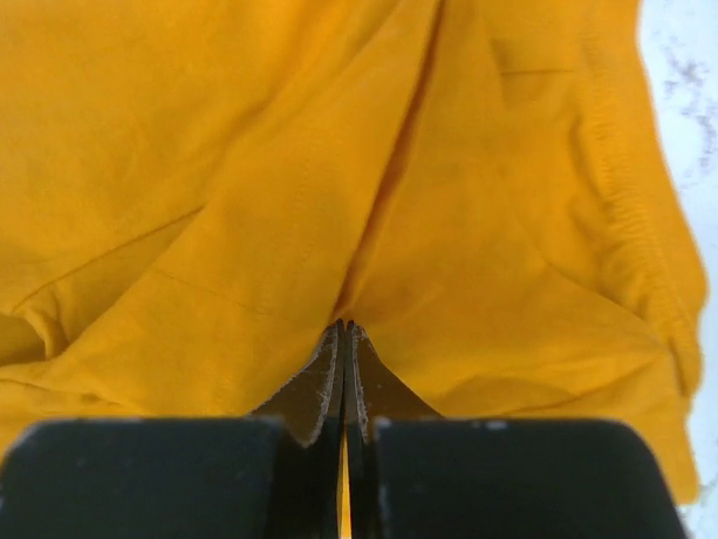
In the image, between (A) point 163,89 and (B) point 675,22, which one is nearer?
(A) point 163,89

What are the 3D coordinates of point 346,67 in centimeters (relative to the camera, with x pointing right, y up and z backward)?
(-0.4, 6.8, -15.3)

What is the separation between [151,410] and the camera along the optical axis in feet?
0.493

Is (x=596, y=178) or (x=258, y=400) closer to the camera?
(x=258, y=400)

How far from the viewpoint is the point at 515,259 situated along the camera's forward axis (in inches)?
6.85

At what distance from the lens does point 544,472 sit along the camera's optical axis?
3.1cm

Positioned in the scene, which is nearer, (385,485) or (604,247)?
(385,485)

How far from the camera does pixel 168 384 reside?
0.494ft

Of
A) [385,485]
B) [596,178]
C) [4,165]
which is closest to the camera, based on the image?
[385,485]

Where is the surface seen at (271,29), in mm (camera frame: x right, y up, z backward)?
(-30, 81, -153)

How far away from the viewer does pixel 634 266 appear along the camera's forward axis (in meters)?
0.179

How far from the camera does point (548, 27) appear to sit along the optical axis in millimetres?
167

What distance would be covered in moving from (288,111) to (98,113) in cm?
6.2

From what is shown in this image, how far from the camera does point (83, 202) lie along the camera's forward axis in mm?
148

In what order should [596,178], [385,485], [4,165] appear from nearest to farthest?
1. [385,485]
2. [4,165]
3. [596,178]

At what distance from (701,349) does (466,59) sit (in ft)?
0.485

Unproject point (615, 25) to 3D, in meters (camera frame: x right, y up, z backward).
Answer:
(0.097, 0.092, -0.173)

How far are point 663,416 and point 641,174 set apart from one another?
9.4 centimetres

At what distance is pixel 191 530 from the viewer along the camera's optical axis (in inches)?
1.14

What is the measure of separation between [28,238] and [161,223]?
0.139ft

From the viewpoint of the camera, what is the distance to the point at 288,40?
6.09 inches

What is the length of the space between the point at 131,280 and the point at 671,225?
0.205 meters

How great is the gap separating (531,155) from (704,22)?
0.097 meters
